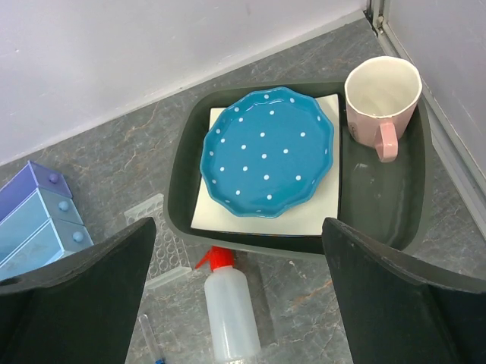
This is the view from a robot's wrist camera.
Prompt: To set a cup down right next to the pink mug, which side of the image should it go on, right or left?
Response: Right.

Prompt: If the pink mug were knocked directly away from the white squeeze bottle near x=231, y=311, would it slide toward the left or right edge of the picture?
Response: Right.

